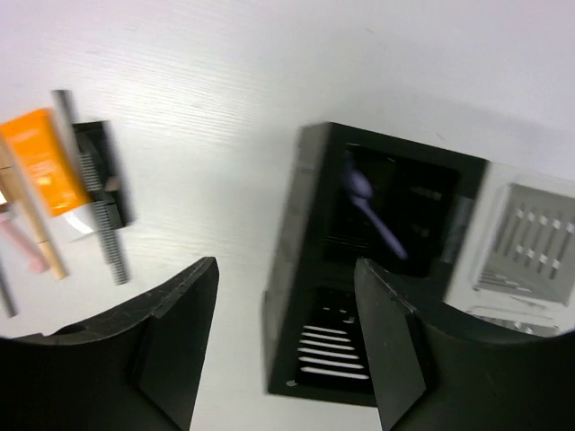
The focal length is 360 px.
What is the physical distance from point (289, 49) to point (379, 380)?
0.959 ft

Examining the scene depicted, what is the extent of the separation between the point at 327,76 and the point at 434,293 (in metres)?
0.211

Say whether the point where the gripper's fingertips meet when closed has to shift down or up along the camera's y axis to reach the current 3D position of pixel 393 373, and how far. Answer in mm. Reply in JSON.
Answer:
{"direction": "down", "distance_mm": 22}

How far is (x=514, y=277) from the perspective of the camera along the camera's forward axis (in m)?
0.296

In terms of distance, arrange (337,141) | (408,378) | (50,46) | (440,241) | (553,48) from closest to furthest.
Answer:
(408,378), (337,141), (440,241), (50,46), (553,48)

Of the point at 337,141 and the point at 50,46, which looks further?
the point at 50,46

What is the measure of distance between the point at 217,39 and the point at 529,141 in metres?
0.323

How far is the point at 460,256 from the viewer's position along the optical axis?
0.771ft

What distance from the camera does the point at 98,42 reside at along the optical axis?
12.01 inches

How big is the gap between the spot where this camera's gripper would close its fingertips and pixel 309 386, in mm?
139

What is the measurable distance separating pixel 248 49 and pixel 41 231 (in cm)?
25.7

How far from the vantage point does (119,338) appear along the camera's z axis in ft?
0.217

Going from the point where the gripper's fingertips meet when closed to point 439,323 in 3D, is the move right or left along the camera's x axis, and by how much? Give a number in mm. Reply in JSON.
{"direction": "right", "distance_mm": 33}

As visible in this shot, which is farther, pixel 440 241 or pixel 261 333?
pixel 261 333

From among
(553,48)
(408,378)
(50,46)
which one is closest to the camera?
(408,378)

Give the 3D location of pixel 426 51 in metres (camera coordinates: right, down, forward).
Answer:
(0.134, -0.153, 0.331)

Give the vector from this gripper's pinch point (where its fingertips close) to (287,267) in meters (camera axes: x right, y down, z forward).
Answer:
(0.003, 0.018, 0.107)

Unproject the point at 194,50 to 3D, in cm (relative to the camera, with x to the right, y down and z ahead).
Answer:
(-8.0, -14.6, 31.3)

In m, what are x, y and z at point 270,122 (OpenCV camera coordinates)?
(-0.013, -0.086, 0.332)

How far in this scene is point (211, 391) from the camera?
0.383 m

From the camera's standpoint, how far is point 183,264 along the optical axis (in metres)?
0.352

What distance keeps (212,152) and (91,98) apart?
4.58 inches

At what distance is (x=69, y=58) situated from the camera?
0.306 meters

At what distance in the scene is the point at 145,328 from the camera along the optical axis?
78mm

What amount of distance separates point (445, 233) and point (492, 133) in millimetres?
184

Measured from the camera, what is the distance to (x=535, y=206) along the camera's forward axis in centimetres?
29.2

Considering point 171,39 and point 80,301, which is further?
point 80,301
